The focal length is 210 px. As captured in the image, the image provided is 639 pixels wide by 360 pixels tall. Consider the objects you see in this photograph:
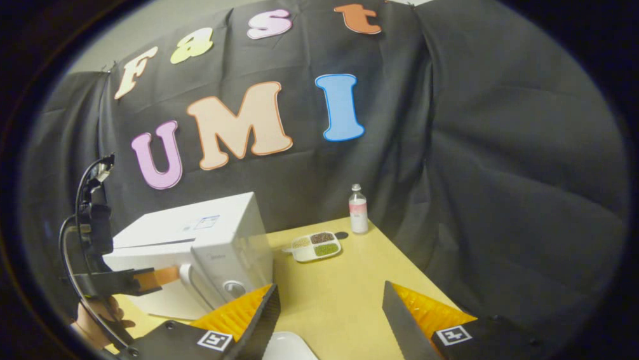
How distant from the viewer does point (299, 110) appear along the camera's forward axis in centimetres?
68.7

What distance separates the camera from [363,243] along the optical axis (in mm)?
613

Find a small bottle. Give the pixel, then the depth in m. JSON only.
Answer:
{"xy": [357, 208], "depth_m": 0.650}

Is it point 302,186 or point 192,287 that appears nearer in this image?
point 192,287

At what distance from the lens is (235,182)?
71.8 cm

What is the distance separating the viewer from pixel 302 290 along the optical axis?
1.434 feet

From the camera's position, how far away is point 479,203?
0.558m

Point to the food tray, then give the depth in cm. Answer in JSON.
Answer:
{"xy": [316, 245], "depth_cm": 62.7}

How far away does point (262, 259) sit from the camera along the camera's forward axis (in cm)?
45.4

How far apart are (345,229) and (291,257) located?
23.7cm

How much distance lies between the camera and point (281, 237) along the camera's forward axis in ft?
2.427

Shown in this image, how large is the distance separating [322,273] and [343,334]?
0.224 metres

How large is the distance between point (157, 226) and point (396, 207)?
0.897m

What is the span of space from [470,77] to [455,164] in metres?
0.400

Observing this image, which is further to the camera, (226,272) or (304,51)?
(304,51)

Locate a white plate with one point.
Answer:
(288, 356)

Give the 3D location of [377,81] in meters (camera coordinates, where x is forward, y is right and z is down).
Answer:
(0.694, 0.220, -0.449)

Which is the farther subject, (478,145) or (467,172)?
(467,172)

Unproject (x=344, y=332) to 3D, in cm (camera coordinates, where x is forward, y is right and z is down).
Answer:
(28.5, 4.6, 32.9)

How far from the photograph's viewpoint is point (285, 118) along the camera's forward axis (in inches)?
27.03
